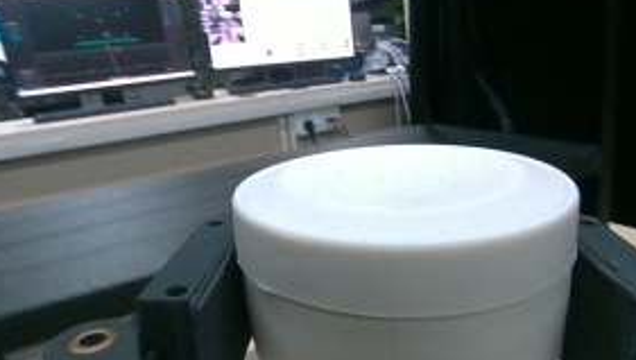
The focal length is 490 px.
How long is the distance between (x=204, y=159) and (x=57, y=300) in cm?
118.7

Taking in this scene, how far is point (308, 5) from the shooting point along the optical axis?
175.7cm

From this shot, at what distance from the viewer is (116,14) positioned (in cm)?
155.1

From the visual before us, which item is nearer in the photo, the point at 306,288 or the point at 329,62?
the point at 306,288

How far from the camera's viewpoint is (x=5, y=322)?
0.178 m

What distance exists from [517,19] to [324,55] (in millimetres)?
775

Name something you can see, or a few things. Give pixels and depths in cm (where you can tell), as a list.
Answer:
- monitors (170,30): 161.6 cm
- white-lidded jar (404,297): 6.2 cm
- black shelf (48,250)

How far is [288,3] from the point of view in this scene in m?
1.728

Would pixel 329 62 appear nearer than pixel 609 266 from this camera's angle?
No

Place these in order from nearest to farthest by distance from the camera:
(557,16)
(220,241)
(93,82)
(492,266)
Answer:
1. (492,266)
2. (220,241)
3. (557,16)
4. (93,82)

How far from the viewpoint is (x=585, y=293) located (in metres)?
0.078

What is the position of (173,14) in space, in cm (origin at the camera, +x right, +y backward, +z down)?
(-45.2, -161.4, -51.8)

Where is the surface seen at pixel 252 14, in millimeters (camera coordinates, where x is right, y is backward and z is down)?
(-214, -1686, -547)

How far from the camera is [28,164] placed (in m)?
1.180

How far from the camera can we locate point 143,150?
128.0 centimetres

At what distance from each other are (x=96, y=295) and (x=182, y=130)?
116.9 cm

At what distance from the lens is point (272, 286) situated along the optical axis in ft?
0.237

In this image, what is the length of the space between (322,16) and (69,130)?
0.952m
